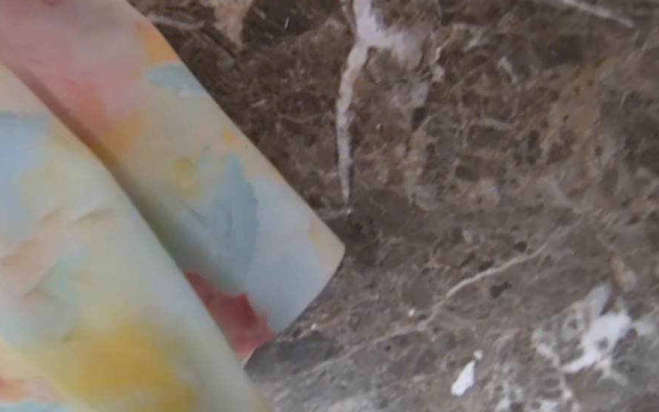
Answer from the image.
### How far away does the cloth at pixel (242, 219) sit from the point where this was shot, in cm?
about 14cm

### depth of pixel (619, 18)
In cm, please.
about 17cm

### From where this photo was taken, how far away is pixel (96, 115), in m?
about 0.13m

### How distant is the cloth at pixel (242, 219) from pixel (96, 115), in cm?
about 5cm

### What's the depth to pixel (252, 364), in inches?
about 6in

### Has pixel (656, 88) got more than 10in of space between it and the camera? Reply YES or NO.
NO

